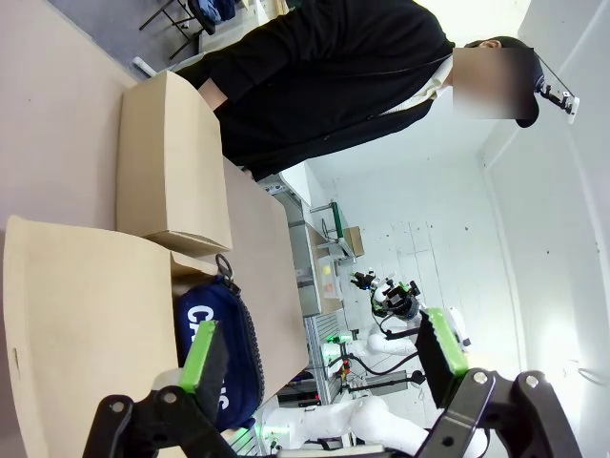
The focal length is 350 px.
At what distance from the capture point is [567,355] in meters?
2.138

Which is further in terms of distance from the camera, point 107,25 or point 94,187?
point 107,25

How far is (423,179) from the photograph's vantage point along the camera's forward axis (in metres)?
3.493

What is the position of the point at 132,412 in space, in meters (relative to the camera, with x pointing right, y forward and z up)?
(-0.051, 0.084, -0.053)

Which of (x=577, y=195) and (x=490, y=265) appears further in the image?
(x=490, y=265)

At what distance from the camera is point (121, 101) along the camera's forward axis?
44.3 cm

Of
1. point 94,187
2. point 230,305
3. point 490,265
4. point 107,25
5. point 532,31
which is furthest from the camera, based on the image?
point 490,265

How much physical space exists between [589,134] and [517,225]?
1348 millimetres

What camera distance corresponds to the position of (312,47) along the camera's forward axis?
65.9cm

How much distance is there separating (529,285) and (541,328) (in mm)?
433

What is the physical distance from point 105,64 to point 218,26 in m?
2.117

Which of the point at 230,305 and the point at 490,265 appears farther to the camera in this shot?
the point at 490,265

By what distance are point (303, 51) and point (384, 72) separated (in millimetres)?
189

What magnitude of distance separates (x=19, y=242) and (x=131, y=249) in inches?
4.86

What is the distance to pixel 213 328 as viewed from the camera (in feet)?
0.410

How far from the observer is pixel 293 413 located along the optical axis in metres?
0.973

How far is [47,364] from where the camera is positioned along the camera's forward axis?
19.5 cm

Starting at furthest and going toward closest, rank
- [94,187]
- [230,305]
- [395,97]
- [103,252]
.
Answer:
[395,97]
[230,305]
[94,187]
[103,252]

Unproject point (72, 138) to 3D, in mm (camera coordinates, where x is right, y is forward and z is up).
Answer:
(-281, 343, 116)

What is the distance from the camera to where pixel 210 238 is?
478 mm

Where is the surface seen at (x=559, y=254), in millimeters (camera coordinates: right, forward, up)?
(2081, 2290, -165)

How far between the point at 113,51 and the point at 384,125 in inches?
59.23

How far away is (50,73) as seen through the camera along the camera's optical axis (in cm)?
30.4
